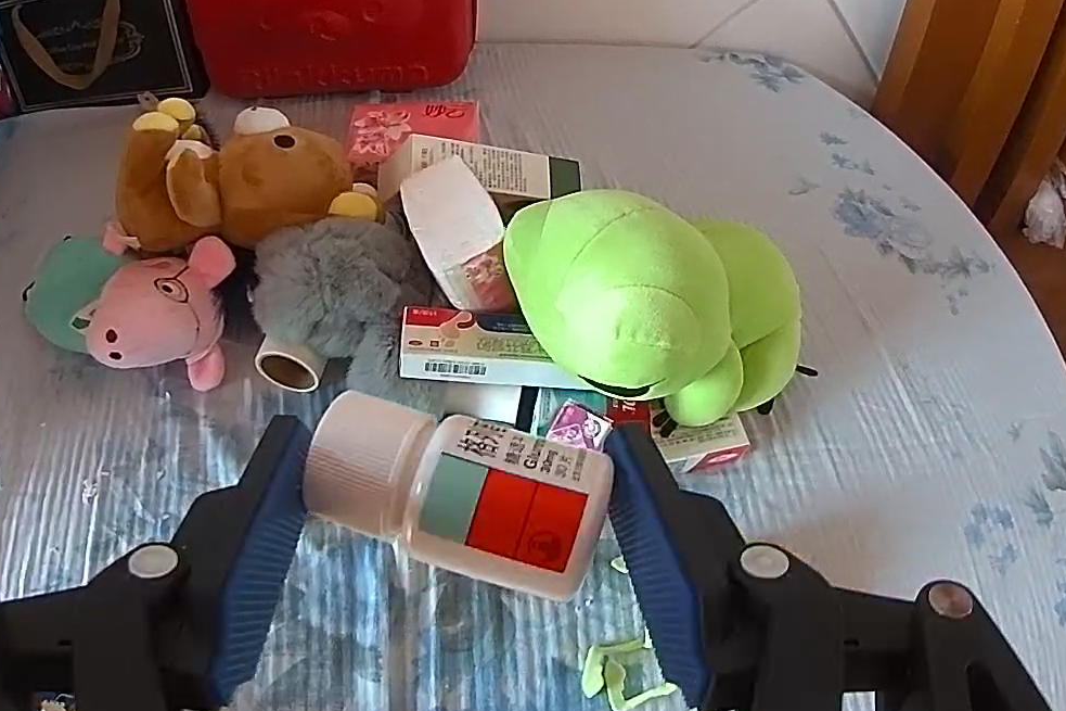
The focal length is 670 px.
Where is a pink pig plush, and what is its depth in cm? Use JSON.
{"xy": [155, 314], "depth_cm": 39.3}
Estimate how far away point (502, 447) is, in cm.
10.5
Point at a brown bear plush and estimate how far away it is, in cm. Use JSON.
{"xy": [275, 172], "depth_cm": 43.2}
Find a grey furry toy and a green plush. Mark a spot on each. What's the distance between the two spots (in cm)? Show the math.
Grey furry toy: at (335, 284), depth: about 40.2 cm
Green plush: at (637, 299), depth: about 30.0 cm
Offset across the image: about 15.7 cm
Depth offset = 40.2 - 30.0 = 10.2 cm
Total distance = sqrt(offset across the image^2 + depth offset^2) = sqrt(15.7^2 + 10.2^2) = 18.7 cm
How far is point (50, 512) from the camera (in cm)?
37.8
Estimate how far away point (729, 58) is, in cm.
78.7
